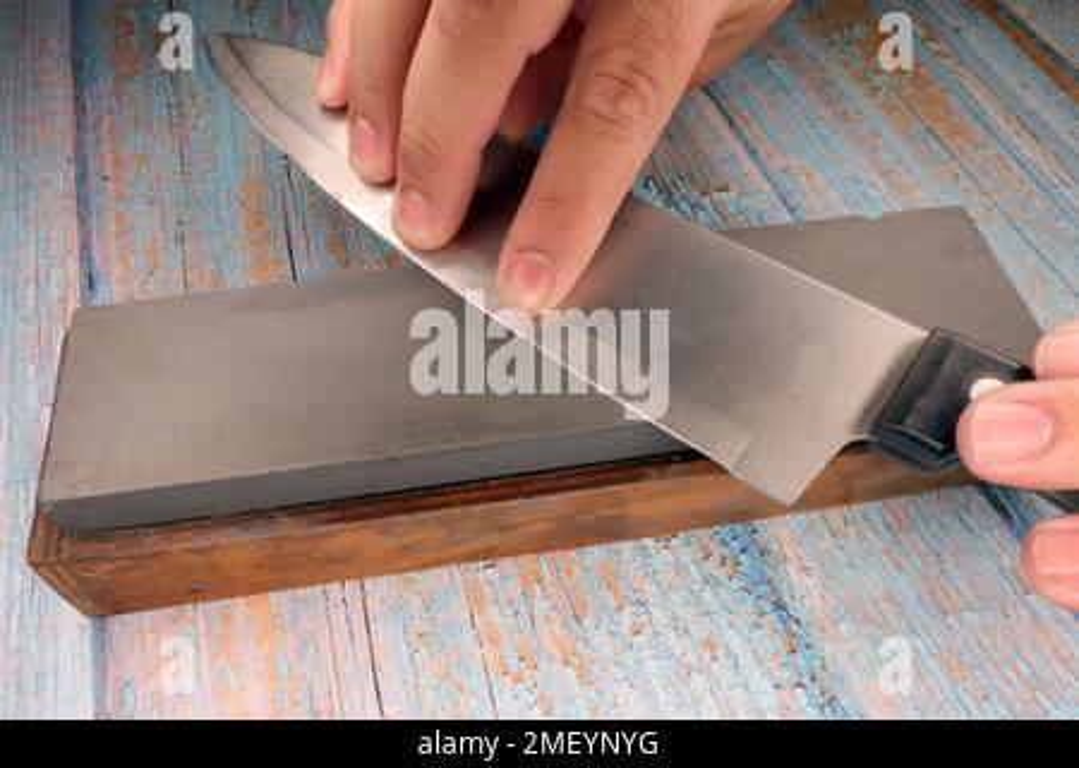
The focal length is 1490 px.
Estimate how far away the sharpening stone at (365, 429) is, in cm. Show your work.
Opposite edges: (50, 423), (1018, 297)
Physical size ≈ 20.4 cm
Size in pixels = sqrt((1018 - 50)^2 + (423 - 297)^2) = 976 px
Distance from the camera = focal length * physical size / size in pixels = 1490 * 20.4 / 976 = 31.1 cm
